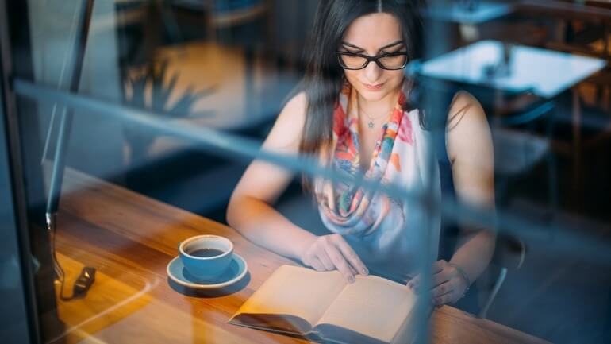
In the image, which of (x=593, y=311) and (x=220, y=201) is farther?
(x=220, y=201)

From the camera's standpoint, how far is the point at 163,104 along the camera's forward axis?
115cm

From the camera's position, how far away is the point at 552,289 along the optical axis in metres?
0.78

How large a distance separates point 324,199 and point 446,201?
0.57 feet

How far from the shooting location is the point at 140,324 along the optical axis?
2.85 ft

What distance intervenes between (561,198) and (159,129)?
0.79 meters

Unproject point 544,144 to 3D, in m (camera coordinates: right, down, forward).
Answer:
(0.50, -0.06, 1.56)

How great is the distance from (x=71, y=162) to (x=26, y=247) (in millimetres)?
157

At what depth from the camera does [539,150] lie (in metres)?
1.57

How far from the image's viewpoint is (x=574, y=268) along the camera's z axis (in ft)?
2.36

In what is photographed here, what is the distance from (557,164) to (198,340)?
2.72ft

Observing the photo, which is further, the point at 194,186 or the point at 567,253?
the point at 194,186

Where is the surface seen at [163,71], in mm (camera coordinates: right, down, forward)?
(-349, -248, 1854)

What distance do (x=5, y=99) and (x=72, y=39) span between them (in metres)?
0.13

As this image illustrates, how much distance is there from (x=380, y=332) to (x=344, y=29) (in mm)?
311

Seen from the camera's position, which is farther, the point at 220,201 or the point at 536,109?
the point at 536,109

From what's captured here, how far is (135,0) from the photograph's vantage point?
192 cm

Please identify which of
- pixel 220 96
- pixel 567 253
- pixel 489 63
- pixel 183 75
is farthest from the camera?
pixel 183 75

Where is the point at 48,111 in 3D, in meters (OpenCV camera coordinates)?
(-0.31, -0.07, 0.90)

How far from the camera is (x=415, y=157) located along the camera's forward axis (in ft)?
2.30

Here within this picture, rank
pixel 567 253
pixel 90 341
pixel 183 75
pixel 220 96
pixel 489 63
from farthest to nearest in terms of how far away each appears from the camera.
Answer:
pixel 183 75, pixel 489 63, pixel 220 96, pixel 90 341, pixel 567 253

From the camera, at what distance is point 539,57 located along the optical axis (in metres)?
1.48

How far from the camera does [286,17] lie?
2.90 m
